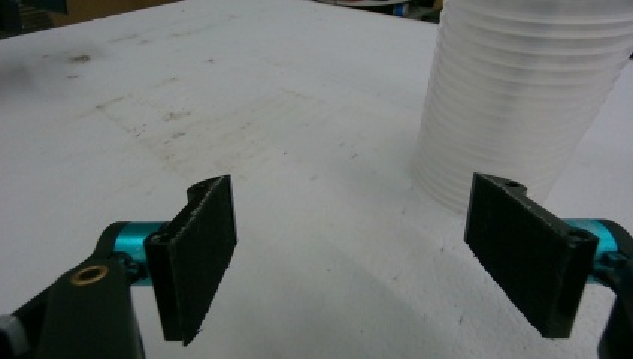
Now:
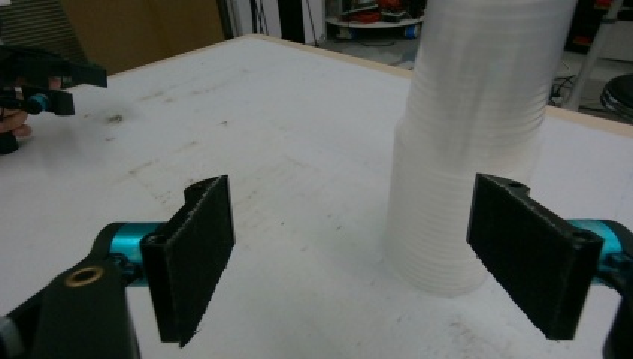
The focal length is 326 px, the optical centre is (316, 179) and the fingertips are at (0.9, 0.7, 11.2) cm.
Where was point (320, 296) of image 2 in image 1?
[339, 227]
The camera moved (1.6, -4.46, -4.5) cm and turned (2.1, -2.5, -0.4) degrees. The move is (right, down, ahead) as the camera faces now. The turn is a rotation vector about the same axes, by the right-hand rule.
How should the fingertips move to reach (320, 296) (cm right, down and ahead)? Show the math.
Same point in image 1: (339, 227)
Lens distortion: small
With the camera's turn undone = (339, 227) rotated by (-2.1, 2.5, 0.4) degrees = (353, 240)
Shift in y = 240 - 296 = -56 px
Pixels from centre = 240 - 179 = 61 px
Depth = (focal length · move down - pixels from centre · move ahead) / shift = (326 · (-4.46) - 61 · (-4.5)) / (-56) = (-1453.96 - (-274.5)) / (-56) = -1179.46 / (-56) = 21.1 cm
Right of the camera = (x - centre x) · depth / focal length = (320 - 316) · 21.1 / 326 = 0.3 cm
Down from the camera = (y - centre y) · depth / focal length = (296 - 179) · 21.1 / 326 = 7.6 cm
Offset = (right, down, depth) - fingertips = (0.3, 7.6, 21.1) - (0.9, 0.7, 11.2) = (-0.6, 6.9, 9.9) cm
Between the fingers? no
